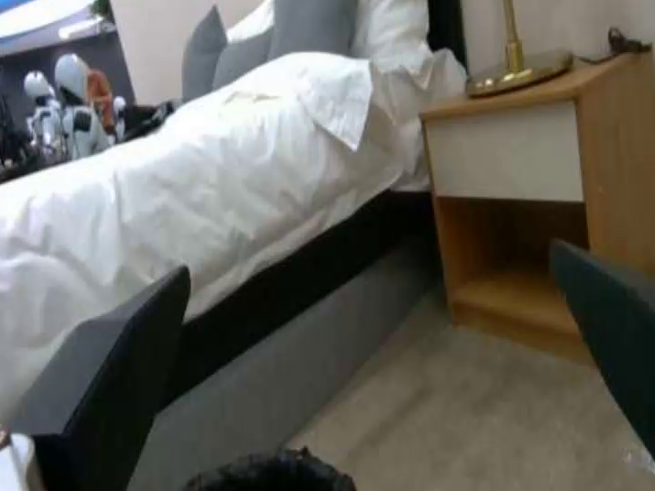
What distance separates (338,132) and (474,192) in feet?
1.081

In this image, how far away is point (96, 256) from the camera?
0.747 meters

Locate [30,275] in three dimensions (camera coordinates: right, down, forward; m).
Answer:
(-0.459, 0.034, 0.701)

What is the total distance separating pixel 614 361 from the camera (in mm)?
102

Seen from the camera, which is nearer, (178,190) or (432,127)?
(178,190)

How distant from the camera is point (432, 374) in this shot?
1.048m

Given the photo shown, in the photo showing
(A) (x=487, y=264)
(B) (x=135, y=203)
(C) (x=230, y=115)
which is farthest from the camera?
(A) (x=487, y=264)

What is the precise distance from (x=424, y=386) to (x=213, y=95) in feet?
2.794

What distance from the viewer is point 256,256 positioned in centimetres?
90.5

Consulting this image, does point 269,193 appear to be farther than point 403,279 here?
No

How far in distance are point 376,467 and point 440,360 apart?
292 millimetres

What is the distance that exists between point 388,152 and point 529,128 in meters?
0.300

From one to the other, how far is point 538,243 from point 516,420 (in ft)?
1.635

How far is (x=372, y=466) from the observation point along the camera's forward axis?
2.893 ft

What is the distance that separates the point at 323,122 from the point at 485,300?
519 millimetres

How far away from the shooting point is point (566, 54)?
36.47 inches

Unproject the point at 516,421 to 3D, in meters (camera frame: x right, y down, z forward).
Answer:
(0.357, 0.250, 0.855)

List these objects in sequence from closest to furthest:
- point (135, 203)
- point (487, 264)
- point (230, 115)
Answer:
point (135, 203), point (230, 115), point (487, 264)

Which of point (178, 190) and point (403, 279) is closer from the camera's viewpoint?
point (178, 190)

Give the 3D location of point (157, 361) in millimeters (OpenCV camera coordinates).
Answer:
(-41, 21, 111)

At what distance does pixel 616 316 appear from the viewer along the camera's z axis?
0.329 ft

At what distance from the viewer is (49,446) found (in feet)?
0.256

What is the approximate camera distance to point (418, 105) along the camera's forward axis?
1.159 m
